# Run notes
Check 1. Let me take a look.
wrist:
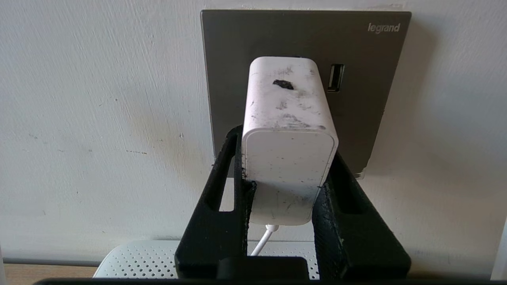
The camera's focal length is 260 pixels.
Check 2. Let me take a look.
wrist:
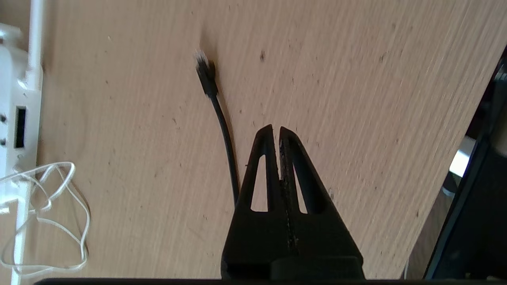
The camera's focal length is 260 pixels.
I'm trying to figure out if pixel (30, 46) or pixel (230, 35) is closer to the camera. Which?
Pixel (230, 35).
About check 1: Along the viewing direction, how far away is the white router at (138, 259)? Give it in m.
0.191 m.
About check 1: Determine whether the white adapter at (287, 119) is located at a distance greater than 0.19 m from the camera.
No.
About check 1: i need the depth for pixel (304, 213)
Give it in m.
0.109 m.
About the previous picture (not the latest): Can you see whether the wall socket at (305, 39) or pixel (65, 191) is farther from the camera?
Pixel (65, 191).
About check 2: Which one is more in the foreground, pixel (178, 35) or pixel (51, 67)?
Pixel (178, 35).
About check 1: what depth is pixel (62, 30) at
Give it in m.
0.136 m.
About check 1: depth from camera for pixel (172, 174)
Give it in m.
0.181 m.
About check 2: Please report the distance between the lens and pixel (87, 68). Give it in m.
0.309 m.
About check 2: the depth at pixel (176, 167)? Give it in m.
0.269 m.
